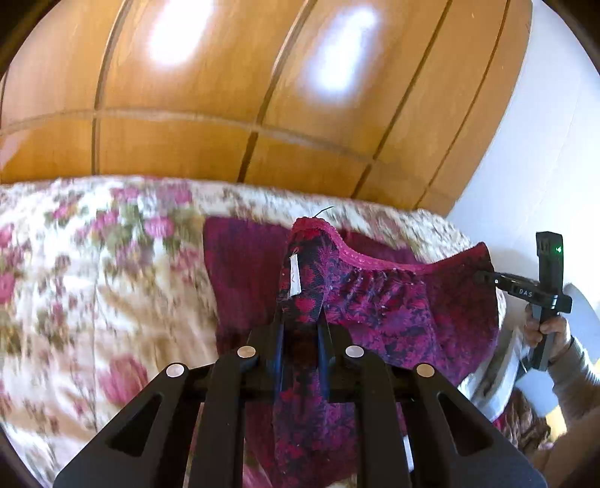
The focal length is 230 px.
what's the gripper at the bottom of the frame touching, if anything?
dark patterned garment
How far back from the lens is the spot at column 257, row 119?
46.3 cm
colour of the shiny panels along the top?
orange-brown
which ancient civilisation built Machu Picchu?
the Inca
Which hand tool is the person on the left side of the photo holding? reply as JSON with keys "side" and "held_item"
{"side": "right, not left", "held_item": "black handheld gripper device"}
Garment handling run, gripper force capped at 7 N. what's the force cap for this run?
7 N
